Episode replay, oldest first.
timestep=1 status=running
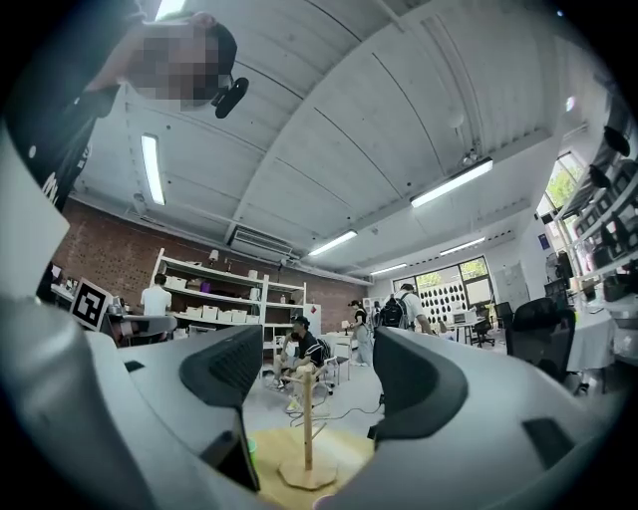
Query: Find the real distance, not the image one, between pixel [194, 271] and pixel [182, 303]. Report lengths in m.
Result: 0.69 m
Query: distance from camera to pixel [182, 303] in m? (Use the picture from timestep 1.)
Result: 2.29 m
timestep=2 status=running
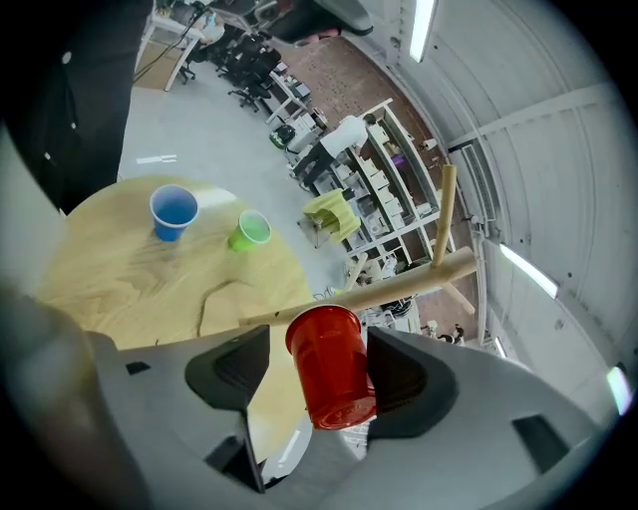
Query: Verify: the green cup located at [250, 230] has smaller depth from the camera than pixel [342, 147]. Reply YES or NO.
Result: YES
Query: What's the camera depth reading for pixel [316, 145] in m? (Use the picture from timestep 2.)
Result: 2.00 m
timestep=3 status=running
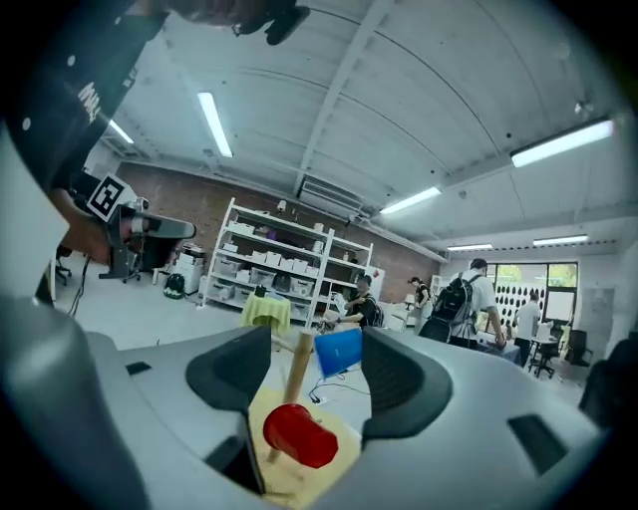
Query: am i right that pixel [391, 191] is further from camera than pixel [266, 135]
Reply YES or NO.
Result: YES
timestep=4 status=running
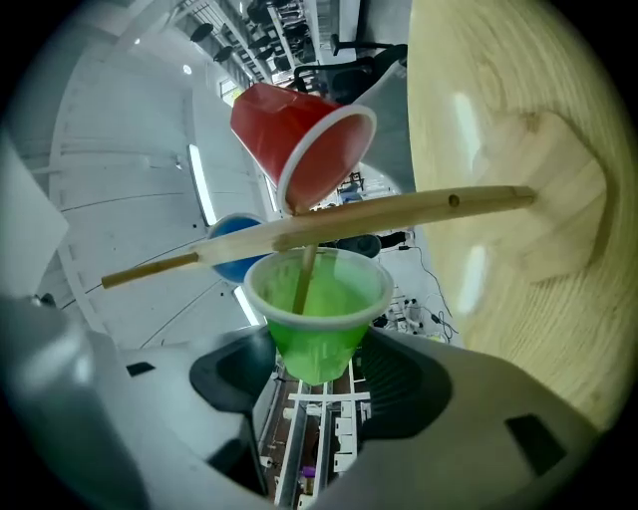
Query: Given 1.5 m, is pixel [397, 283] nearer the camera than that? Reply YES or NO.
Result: NO
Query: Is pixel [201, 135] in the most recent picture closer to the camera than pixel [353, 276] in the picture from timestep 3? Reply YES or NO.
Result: YES
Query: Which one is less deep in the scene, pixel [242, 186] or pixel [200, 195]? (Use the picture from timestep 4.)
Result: pixel [200, 195]
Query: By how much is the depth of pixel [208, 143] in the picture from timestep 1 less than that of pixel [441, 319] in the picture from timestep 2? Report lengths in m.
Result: 2.22 m
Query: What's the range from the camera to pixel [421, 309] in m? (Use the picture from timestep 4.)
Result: 1.56 m
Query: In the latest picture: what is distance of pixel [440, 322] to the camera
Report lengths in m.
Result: 1.16 m
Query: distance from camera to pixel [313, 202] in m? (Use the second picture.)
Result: 1.76 m
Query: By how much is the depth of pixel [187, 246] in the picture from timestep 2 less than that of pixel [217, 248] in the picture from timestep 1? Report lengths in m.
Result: 2.93 m
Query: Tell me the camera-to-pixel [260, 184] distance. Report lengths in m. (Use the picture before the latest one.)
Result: 3.28 m
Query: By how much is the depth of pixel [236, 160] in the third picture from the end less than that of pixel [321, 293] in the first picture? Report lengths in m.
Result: 3.34 m
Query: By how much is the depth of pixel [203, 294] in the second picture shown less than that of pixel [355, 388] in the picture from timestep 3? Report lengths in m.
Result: 1.05 m
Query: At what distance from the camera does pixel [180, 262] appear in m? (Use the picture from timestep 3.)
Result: 2.30 m
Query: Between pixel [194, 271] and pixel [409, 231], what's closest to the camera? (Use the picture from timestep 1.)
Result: pixel [194, 271]
